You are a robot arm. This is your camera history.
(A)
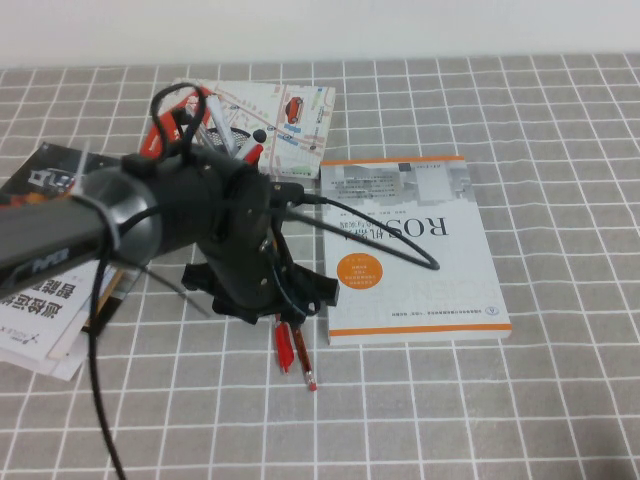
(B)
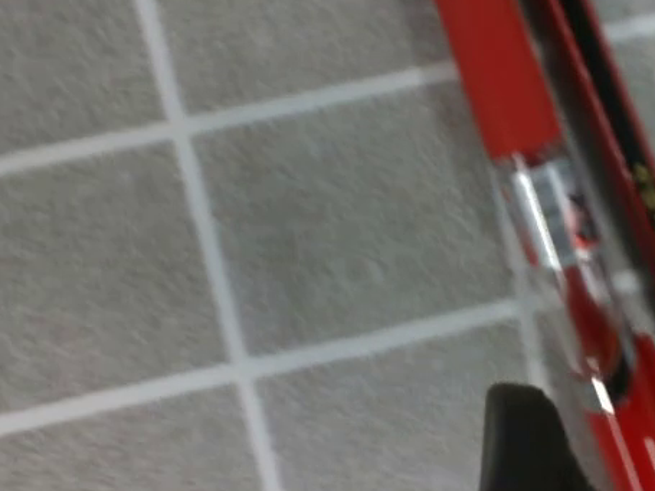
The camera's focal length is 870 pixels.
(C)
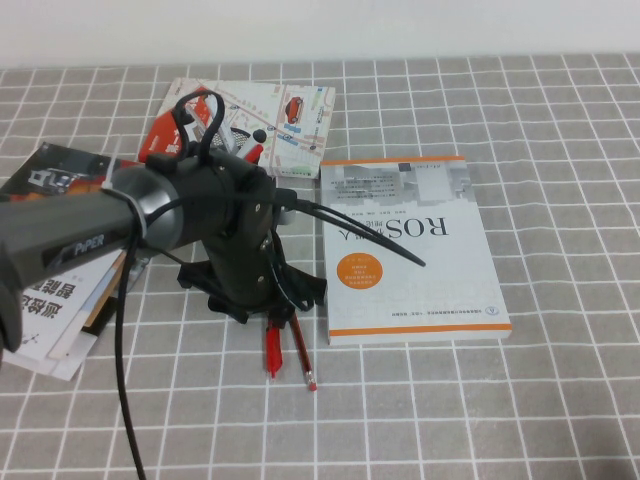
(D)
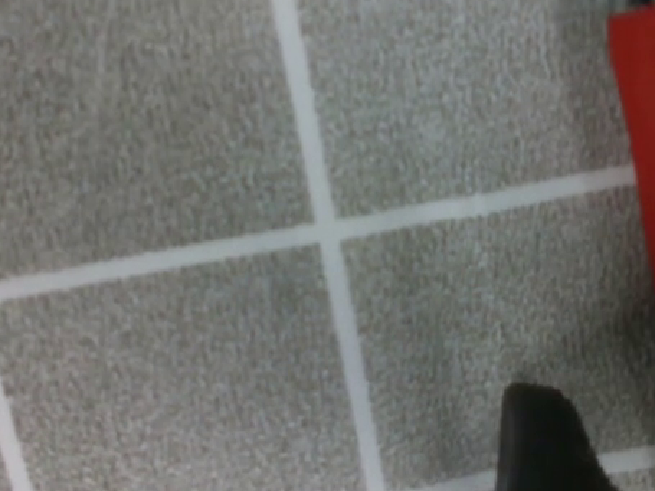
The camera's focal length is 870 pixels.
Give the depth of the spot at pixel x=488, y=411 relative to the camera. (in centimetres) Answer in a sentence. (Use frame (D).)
From where the picture was taken, the spot at pixel x=488, y=411 is about 11.6 cm away.
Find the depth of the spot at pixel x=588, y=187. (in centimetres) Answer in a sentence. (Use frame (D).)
The distance from the camera to the spot at pixel x=588, y=187 is 11.0 cm.
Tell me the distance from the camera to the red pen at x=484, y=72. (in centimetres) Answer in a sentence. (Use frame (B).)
The scene depth at the red pen at x=484, y=72 is 12.6 cm.
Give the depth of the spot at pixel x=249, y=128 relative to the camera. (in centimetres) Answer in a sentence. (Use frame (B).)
By my estimate, the spot at pixel x=249, y=128 is 13.6 cm from the camera.
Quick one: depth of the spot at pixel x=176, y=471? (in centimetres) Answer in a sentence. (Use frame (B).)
The distance from the camera to the spot at pixel x=176, y=471 comes out to 14.3 cm.
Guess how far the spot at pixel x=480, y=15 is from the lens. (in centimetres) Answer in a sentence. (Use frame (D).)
The depth of the spot at pixel x=480, y=15 is 10.7 cm.
